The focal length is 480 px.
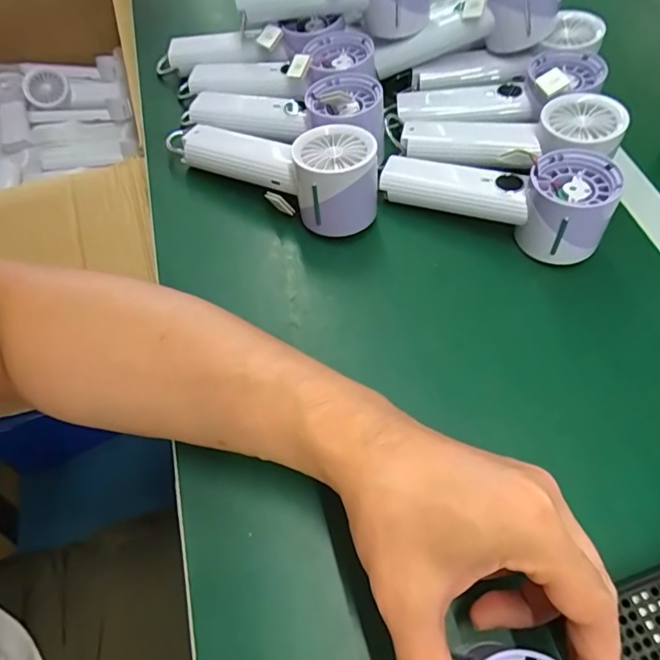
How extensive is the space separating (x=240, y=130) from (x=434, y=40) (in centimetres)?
20.3

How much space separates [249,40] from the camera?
0.454m

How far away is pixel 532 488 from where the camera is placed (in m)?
0.187

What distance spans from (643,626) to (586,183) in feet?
0.925

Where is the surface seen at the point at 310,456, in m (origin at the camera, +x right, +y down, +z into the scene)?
(-0.010, 0.061, 0.230)

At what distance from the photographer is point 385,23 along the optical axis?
0.423 metres

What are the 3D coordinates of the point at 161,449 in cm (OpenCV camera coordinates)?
(-36.3, 25.6, 102.6)

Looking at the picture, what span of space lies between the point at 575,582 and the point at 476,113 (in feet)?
1.245

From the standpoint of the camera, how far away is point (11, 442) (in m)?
0.971

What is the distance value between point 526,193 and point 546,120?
0.248ft

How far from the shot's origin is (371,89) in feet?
1.283

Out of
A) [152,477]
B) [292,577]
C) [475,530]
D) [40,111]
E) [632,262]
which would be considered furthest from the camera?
[152,477]

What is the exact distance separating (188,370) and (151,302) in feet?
0.186

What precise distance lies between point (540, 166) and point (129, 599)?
1.650ft

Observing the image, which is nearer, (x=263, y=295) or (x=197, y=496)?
(x=197, y=496)

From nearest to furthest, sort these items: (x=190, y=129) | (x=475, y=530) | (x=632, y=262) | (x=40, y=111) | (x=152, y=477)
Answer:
(x=475, y=530) < (x=632, y=262) < (x=190, y=129) < (x=40, y=111) < (x=152, y=477)

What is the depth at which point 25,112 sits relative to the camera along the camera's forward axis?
2.290 ft

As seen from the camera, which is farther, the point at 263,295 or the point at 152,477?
the point at 152,477

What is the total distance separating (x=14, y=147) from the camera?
2.242 feet

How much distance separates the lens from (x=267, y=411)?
0.763ft

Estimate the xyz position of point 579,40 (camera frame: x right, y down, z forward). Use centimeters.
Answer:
(22.4, -26.0, 42.9)

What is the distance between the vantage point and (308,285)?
36.7 centimetres

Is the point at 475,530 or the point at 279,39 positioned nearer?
the point at 475,530
